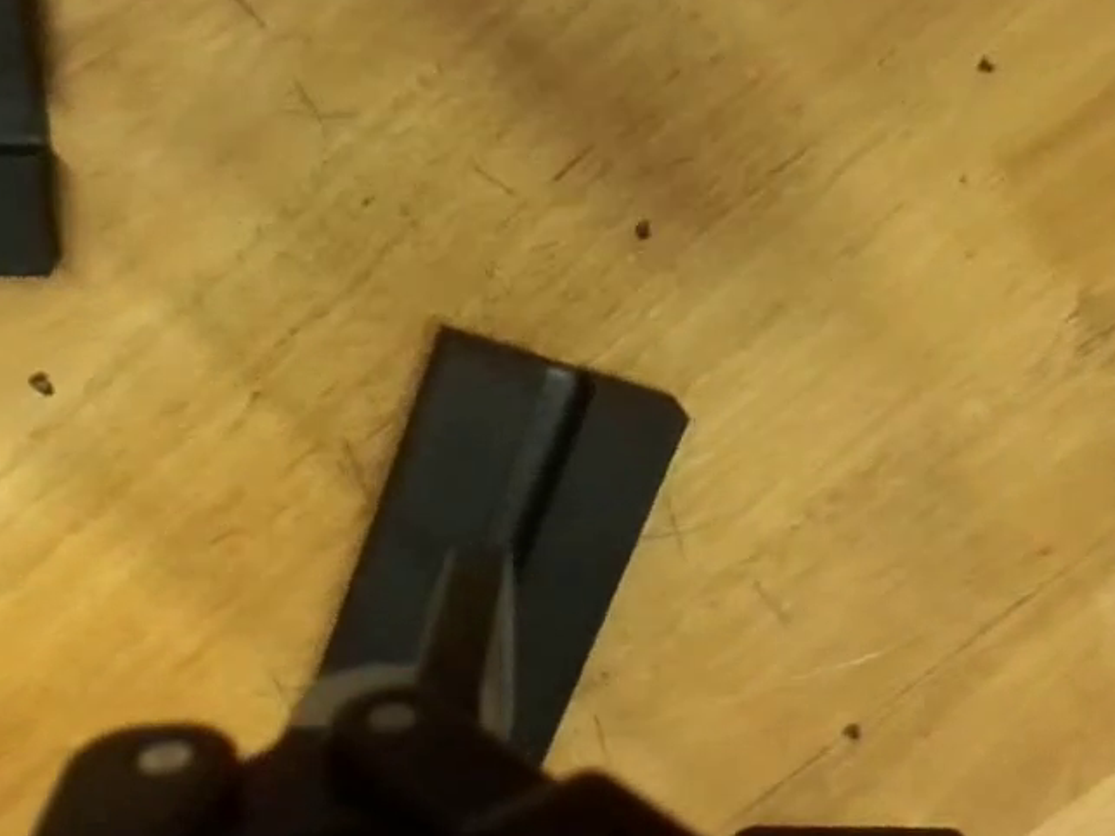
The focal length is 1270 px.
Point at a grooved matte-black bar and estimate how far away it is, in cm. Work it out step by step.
Location: (536, 443)
Endpoints: (383, 490), (616, 584)
Size in the image = √((616 - 383)² + (584 - 490)²) = 251 px
Actual size ≈ 6.5 cm
Distance from the camera = focal length · actual size / size in the image = 1270 · 6.5 / 251 = 32.9 cm
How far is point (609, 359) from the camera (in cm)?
31.6
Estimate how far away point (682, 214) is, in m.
0.305
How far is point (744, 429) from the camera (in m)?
0.330
